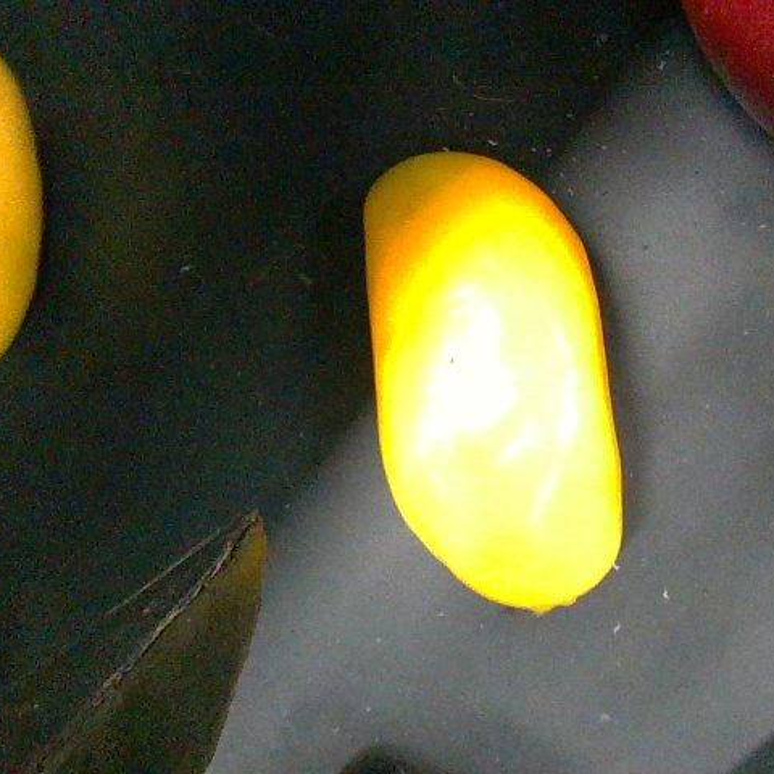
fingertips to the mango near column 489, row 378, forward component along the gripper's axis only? 2.0 inches.
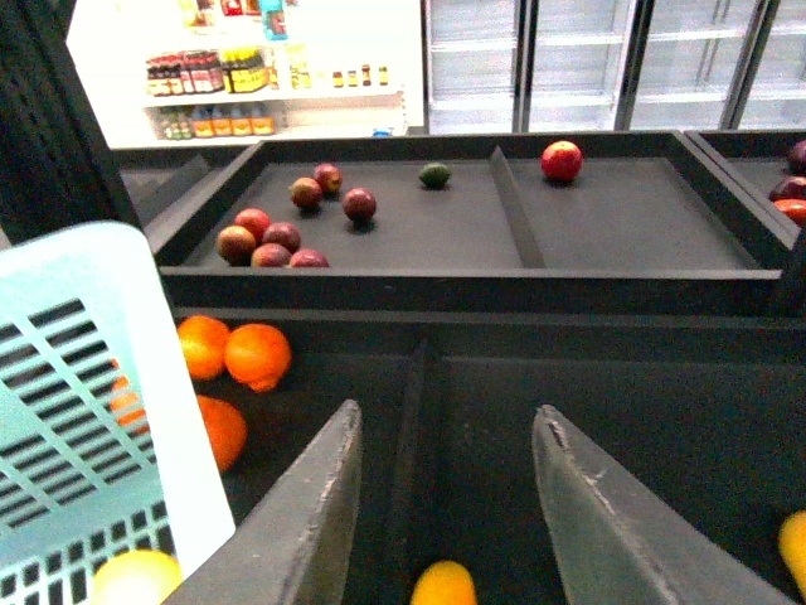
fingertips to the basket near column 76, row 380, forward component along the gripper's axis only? 6.4 inches.
